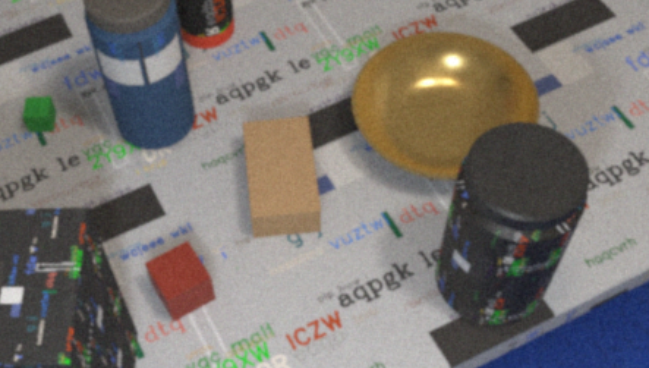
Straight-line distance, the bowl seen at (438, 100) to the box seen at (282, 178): 0.160 m.
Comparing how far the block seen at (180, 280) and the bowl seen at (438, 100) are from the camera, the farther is the bowl.
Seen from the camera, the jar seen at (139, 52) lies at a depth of 0.639 m.
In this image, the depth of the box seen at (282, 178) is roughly 0.689 m.
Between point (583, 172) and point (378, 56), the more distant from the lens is point (378, 56).
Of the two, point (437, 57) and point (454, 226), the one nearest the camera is point (454, 226).
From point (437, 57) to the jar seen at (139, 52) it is 0.258 m.
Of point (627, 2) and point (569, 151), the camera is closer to point (569, 151).
